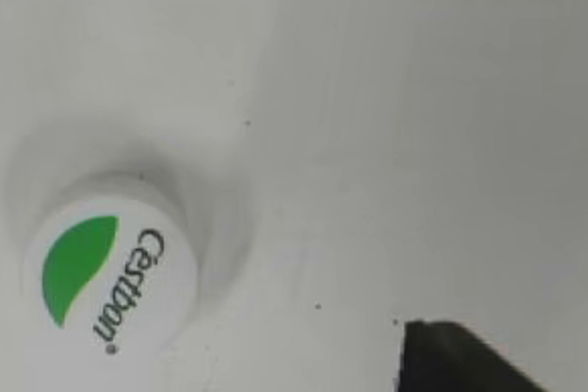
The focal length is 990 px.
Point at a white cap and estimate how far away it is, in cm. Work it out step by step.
Position in the image: (110, 267)
Edge pixels: (52, 212), (179, 329)
Apparent size = sqrt((179 - 52)^2 + (329 - 212)^2) = 173 px
Actual size ≈ 2.9 cm
Distance = focal length * actual size / apparent size = 990 * 2.9 / 173 = 16.6 cm
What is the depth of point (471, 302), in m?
0.172
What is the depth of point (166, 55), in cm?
16.4
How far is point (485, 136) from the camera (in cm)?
16.6
